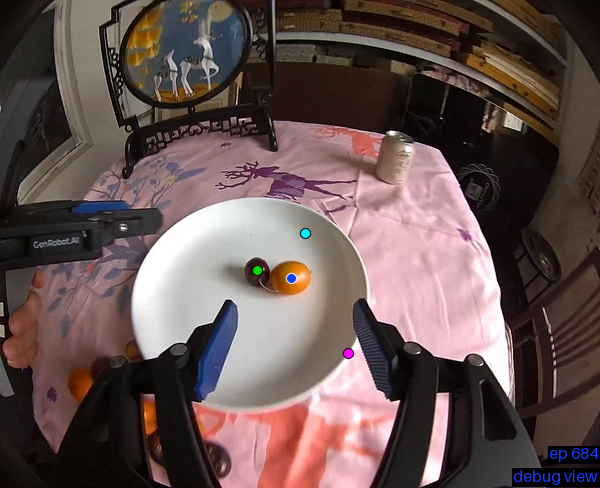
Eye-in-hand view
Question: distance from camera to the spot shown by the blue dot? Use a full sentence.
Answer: From the viewpoint of this photo, the spot shown by the blue dot is 22.7cm away.

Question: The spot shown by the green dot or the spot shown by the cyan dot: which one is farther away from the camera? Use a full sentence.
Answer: In terms of distance to the camera, between the spot shown by the green dot and the spot shown by the cyan dot the larger belongs to the spot shown by the cyan dot.

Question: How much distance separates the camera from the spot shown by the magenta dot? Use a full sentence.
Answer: By my estimate, the spot shown by the magenta dot is 17.5cm from the camera.

